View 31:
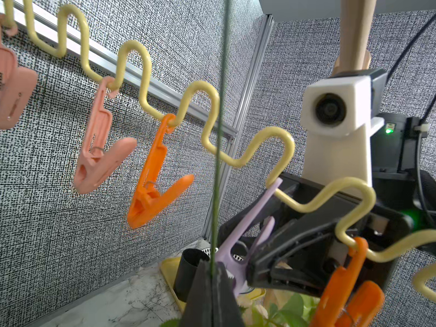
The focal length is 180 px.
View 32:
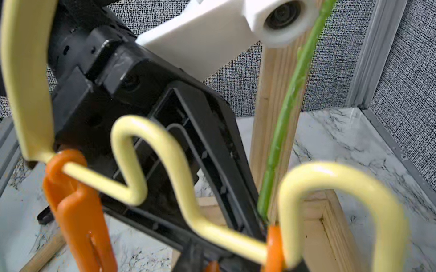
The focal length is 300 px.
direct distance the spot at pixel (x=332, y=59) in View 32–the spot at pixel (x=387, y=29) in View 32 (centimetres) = 13
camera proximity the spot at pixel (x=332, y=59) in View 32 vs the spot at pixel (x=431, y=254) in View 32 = spot at pixel (x=431, y=254) in View 32
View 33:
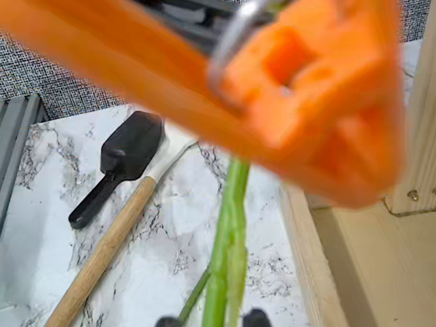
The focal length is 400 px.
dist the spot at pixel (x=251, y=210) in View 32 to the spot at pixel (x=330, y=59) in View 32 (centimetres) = 59
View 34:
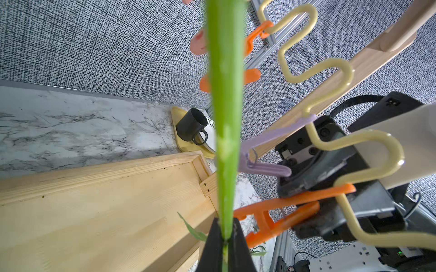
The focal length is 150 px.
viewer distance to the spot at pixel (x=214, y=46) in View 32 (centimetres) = 15
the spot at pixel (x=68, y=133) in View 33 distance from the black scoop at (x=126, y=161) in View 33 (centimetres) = 13
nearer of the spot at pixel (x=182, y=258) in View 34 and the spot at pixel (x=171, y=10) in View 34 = spot at pixel (x=182, y=258) in View 34
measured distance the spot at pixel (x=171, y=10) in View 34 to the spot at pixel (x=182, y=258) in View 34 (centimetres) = 55
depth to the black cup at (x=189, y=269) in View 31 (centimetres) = 45
